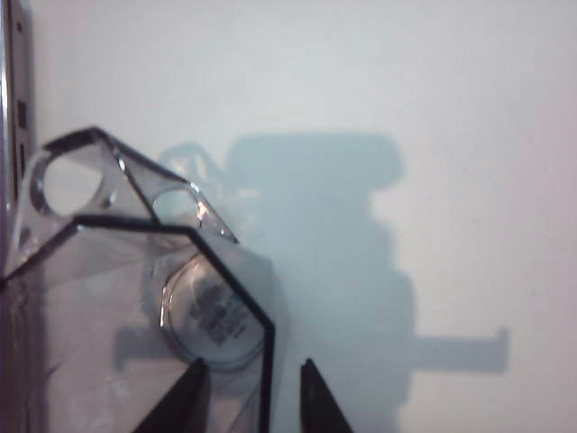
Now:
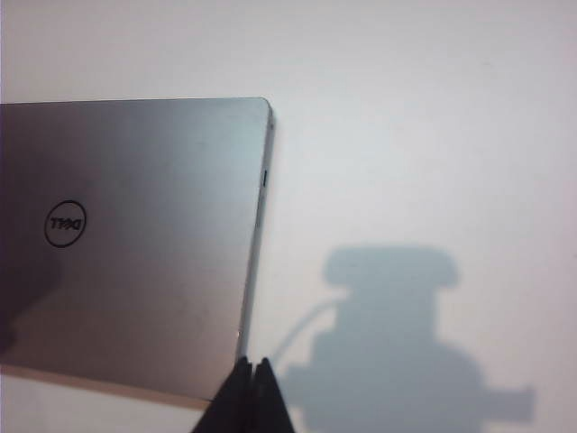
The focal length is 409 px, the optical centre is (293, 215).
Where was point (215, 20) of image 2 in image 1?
out of view
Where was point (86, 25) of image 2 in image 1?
out of view
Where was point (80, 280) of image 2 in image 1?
out of view
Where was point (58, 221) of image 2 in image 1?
out of view
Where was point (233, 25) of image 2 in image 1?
out of view
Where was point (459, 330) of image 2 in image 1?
[333, 291]
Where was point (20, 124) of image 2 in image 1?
out of view
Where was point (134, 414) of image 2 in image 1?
out of view
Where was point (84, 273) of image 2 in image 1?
out of view
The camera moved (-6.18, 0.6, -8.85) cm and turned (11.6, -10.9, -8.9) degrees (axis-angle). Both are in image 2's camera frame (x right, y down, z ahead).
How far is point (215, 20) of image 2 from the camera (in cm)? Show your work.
Match in image 1: out of view, so can't triangulate
Depth ≈ 38.7 cm
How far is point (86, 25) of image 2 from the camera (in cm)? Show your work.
Match in image 1: out of view, so can't triangulate
Depth ≈ 42.3 cm
